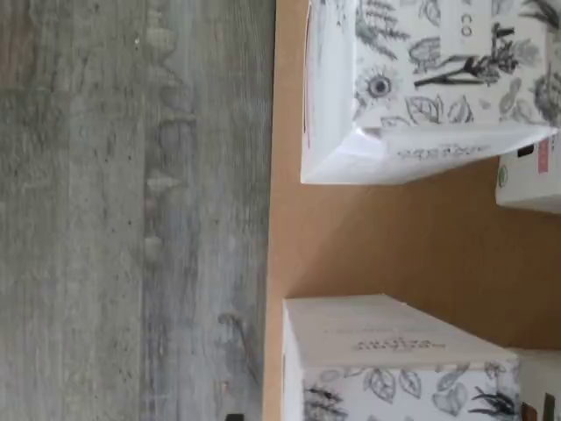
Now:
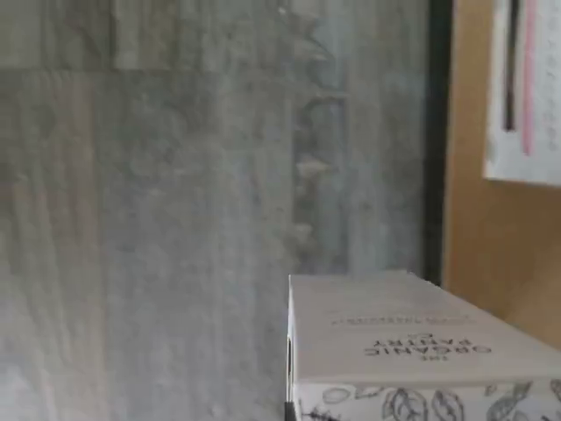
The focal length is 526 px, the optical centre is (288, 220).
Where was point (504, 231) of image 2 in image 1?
[322, 228]
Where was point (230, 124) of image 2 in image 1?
[82, 140]
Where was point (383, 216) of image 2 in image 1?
[231, 230]
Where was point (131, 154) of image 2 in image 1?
out of view
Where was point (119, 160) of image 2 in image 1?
out of view
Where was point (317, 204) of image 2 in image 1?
[167, 218]
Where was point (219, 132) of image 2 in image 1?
[71, 148]
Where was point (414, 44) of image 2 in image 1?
[257, 75]
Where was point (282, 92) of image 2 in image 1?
[134, 112]
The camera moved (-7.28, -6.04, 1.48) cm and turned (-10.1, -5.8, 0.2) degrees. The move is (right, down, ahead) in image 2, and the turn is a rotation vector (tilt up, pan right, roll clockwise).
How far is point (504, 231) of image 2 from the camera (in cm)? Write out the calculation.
Match in image 1: (322, 228)
Lens distortion: small
With the camera's turn undone = (322, 228) rotated by (10.1, 5.8, -0.2) degrees = (377, 134)
Shift in x = 377 - 504 = -127 px
Pixels from centre = 377 - 288 = 89 px
Depth = (focal length * move right - pixels from centre * move ahead) / shift = (526 * (-7.28) - 89 * 1.48) / (-127) = (-3829.28 - 131.72) / (-127) = -3961 / (-127) = 31.2 cm
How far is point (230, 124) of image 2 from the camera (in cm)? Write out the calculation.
Match in image 1: (82, 140)
Lens distortion: small
With the camera's turn undone = (82, 140) rotated by (10.1, 5.8, -0.2) degrees = (134, 47)
Shift in x = 134 - 230 = -96 px
Pixels from centre = 134 - 288 = -154 px
Depth = (focal length * move right - pixels from centre * move ahead) / shift = (526 * (-7.28) - (-154) * 1.48) / (-96) = (-3829.28 - (-227.92)) / (-96) = -3601.36 / (-96) = 37.5 cm
